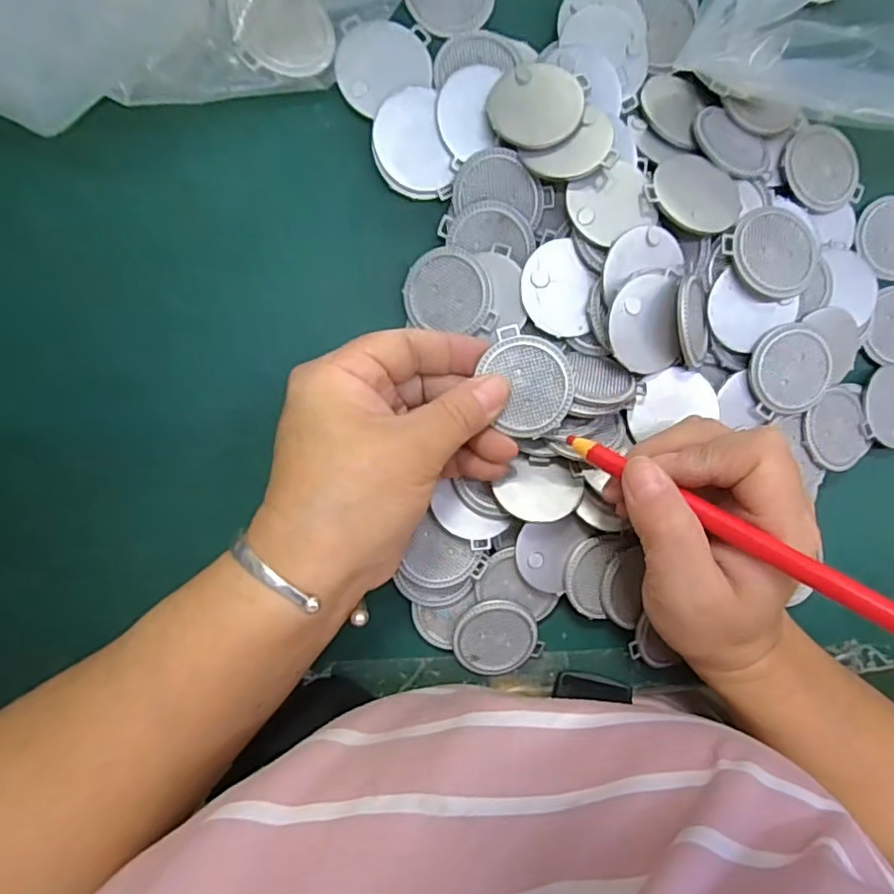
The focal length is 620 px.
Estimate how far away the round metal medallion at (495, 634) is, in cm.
29.7
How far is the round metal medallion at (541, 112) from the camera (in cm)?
26.5
